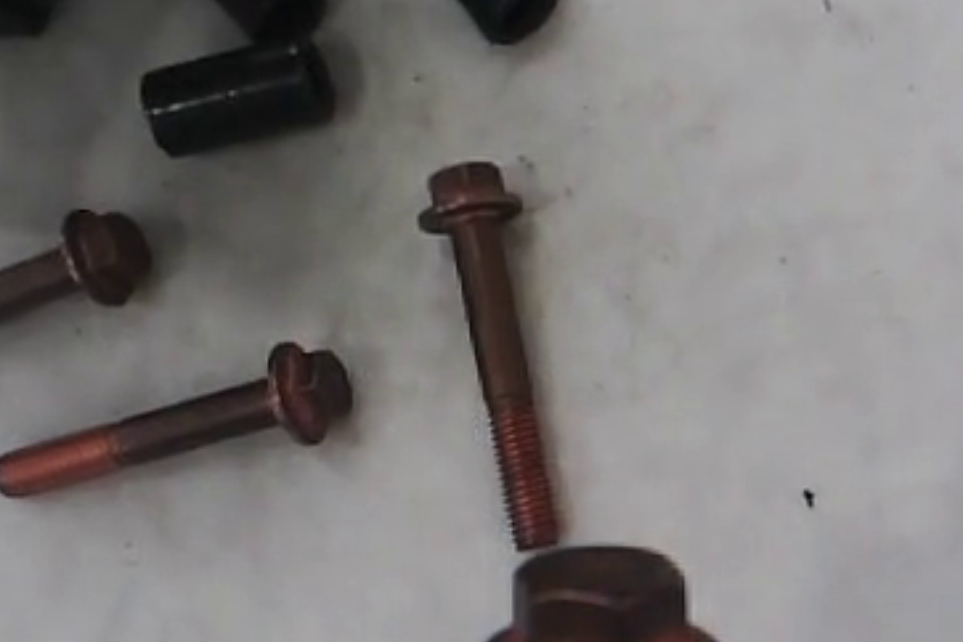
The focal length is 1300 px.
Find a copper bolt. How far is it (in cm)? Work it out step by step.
Position in the image: (468, 210)
Edges: (465, 163), (504, 503)
Apparent size = sqrt((504 - 465)^2 + (503 - 163)^2) = 342 px
Real size: about 6.4 cm
Distance from the camera = focal length * real size / apparent size = 1300 * 6.4 / 342 = 24.3 cm
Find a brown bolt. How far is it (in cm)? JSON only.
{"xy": [104, 258], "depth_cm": 25.0}
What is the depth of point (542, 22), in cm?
25.6
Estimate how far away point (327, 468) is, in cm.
25.2
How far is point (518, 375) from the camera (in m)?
0.24
